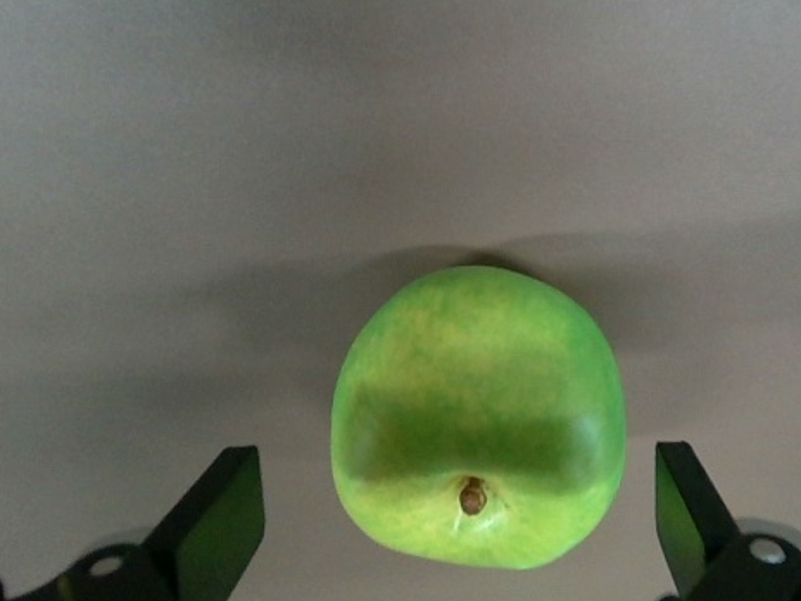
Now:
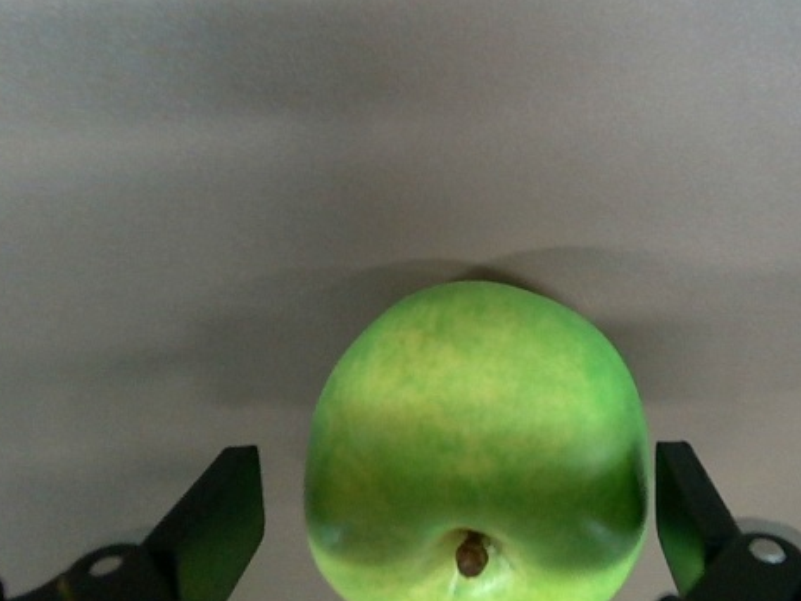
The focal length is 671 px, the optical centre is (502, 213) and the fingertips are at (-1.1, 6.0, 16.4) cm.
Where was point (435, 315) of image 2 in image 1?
[440, 297]
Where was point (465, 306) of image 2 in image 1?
[465, 289]
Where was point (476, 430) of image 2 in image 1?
[475, 394]
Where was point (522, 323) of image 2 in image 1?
[513, 304]
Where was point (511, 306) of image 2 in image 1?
[505, 289]
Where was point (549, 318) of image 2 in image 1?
[538, 298]
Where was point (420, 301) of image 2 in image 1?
[427, 284]
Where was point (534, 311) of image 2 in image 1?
[524, 293]
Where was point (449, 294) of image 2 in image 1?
[452, 278]
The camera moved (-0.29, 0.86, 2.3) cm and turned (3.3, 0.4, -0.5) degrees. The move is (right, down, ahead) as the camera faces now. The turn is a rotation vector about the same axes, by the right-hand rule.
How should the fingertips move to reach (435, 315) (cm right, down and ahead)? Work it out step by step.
In image 1: (440, 297)
Lens distortion: small
Without the rotation = (440, 297) rotated by (-3.3, -0.4, 0.5) degrees = (434, 336)
Parallax in y = 336 - 315 = 21 px
Pixels from centre = 336 - 213 = 123 px
Depth = (focal length × move down - pixels from centre × move ahead) / parallax = (671 × 0.86 - 123 × 2.3) / 21 = (577.06 - 282.9) / 21 = 294.16 / 21 = 14.0 cm
Right of the camera = (x - centre x) × depth / focal length = (435 - 502) × 14.0 / 671 = -1.4 cm
Down from the camera = (y - centre y) × depth / focal length = (315 - 213) × 14.0 / 671 = 2.1 cm
From the fingertips = (right, down, depth) - fingertips = (-1.4, 2.1, 14.0) - (-1.1, 6.0, 16.4) = (-0.3, -3.9, -2.4) cm
Would closing now pinch that exact spot? no
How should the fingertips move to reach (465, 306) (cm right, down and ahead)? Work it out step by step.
In image 1: (465, 289)
Lens distortion: small
Without the rotation = (465, 289) rotated by (-3.3, -0.4, 0.5) degrees = (459, 328)
Parallax in y = 328 - 306 = 22 px
Pixels from centre = 328 - 213 = 115 px
Depth = (focal length × move down - pixels from centre × move ahead) / parallax = (671 × 0.86 - 115 × 2.3) / 22 = (577.06 - 264.5) / 22 = 312.56 / 22 = 14.2 cm
Right of the camera = (x - centre x) × depth / focal length = (465 - 502) × 14.2 / 671 = -0.8 cm
Down from the camera = (y - centre y) × depth / focal length = (306 - 213) × 14.2 / 671 = 2.0 cm
From the fingertips = (right, down, depth) - fingertips = (-0.8, 2.0, 14.2) - (-1.1, 6.0, 16.4) = (0.3, -4.0, -2.2) cm
Would closing now pinch that exact spot? no
